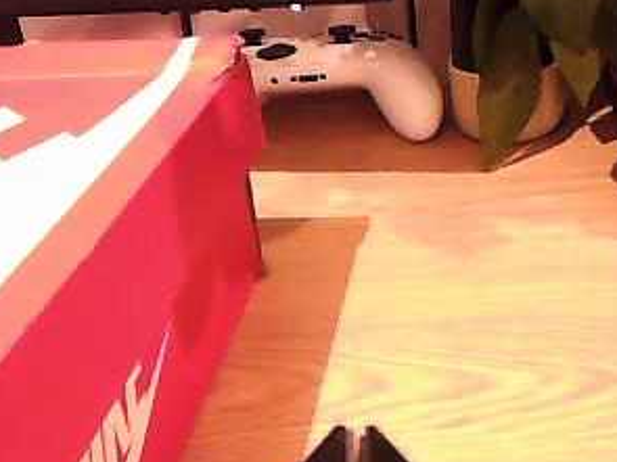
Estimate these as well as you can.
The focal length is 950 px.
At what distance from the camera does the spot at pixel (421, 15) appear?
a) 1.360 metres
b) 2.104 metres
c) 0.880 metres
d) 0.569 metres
d) 0.569 metres
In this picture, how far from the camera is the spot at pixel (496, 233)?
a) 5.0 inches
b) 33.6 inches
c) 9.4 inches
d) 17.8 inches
d) 17.8 inches
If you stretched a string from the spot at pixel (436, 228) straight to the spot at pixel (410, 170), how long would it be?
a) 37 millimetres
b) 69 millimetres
b) 69 millimetres
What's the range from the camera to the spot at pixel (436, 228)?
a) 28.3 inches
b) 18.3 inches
b) 18.3 inches
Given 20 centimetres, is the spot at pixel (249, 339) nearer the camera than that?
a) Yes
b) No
b) No
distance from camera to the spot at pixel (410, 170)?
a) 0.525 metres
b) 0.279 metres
a) 0.525 metres
